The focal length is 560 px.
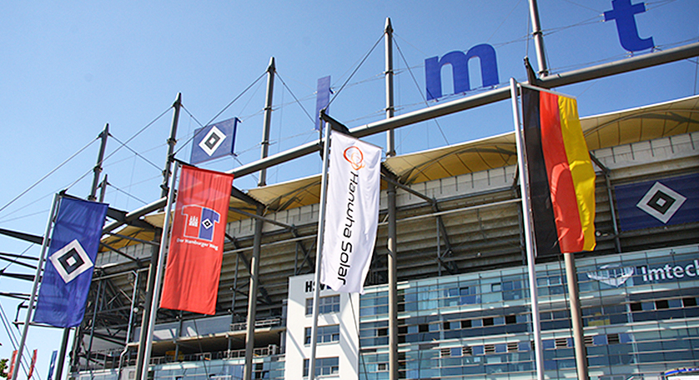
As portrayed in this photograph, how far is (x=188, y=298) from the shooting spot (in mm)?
23141

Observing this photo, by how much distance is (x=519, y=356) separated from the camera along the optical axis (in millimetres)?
31703

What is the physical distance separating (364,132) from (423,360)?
14.9 m

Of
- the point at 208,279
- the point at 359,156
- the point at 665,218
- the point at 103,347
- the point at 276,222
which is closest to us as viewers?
the point at 359,156

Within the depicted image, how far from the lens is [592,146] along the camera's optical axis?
35.3 meters

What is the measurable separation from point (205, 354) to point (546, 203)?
40.6 m

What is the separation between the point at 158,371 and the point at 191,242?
27095 millimetres

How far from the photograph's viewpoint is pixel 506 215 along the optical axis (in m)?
37.9

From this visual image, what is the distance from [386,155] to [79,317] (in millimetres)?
19532

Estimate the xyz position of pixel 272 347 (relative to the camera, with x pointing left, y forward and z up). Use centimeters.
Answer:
(592, 4300, -1212)

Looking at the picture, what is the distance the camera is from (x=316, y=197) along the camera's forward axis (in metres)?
42.1

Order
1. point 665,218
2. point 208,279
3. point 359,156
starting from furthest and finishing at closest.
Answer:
point 665,218 → point 208,279 → point 359,156

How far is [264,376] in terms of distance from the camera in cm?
4041

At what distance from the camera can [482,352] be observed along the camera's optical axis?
1298 inches

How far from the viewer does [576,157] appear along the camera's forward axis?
17141 mm

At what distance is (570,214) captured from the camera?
16.3 metres

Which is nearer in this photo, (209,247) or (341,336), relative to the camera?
(209,247)

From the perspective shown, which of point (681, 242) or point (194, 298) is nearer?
point (194, 298)

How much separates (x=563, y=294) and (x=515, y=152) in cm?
940

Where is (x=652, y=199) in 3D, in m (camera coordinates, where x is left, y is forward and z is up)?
(-17.89, 33.09, -0.57)

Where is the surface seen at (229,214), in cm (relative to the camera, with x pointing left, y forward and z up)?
(956, 4478, -197)

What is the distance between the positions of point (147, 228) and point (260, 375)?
14531mm

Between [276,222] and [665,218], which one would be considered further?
[276,222]
